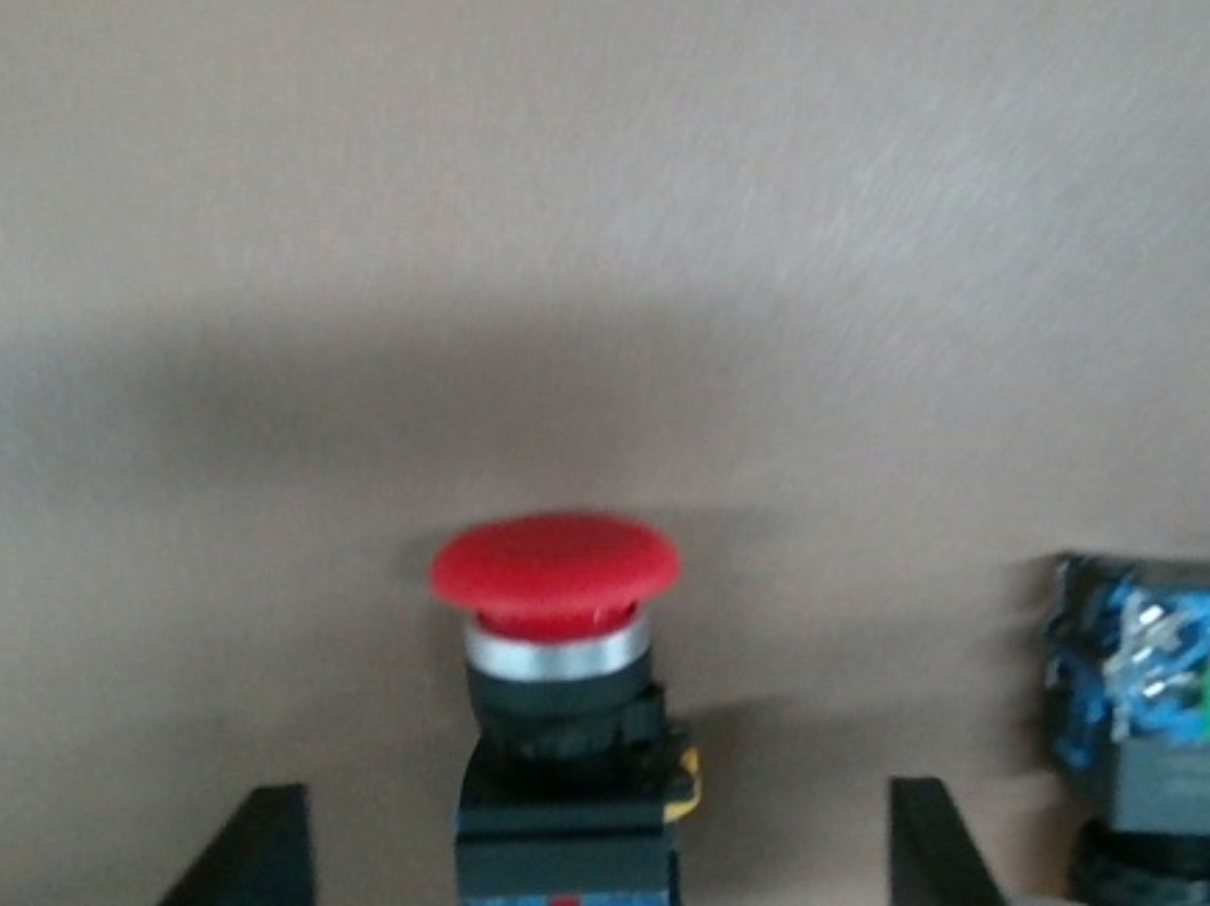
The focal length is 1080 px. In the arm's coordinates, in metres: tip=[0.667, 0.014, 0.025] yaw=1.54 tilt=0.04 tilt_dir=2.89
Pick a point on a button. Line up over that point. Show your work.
Button: at (558, 781)
Going straight down, the gripper lands at: (598, 809)
Error right in the image ≈ -0.006 m
Error up in the image ≈ 0.005 m
Image right, in the arm's axes = (cos(yaw), sin(yaw)) = (cos(1.54), sin(1.54)) = (0.031, 1.000)
Image up, in the arm's axes = (-sin(yaw), cos(yaw)) = (-1.000, 0.031)
Move = error right × image right + error up × image up = -0.006 × (0.031, 1.000) + 0.005 × (-1.000, 0.031) = (-0.005, -0.006) m
New position = tip + move = (0.667, 0.014) + (-0.005, -0.006) = (0.662, 0.008) m
Length of the move = √((-0.005)² + (-0.006)²) = 0.008 m
Already lined up (within 0.02 m)? 0.008 < 0.02, so yes
